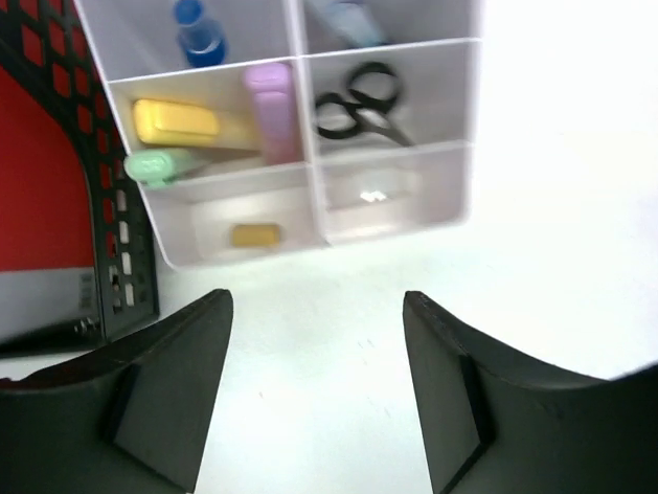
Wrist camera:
Query: Tell me which of the spot at (629, 106) and the spot at (459, 449) sits nearer to the lens.
Result: The spot at (459, 449).
Query: Tell me which of the spot at (22, 158) and the spot at (638, 134) sits nearer to the lens.
Result: The spot at (22, 158).
Query: Along the viewing direction, how far away is the spot at (401, 261)?
Result: 32.8 cm.
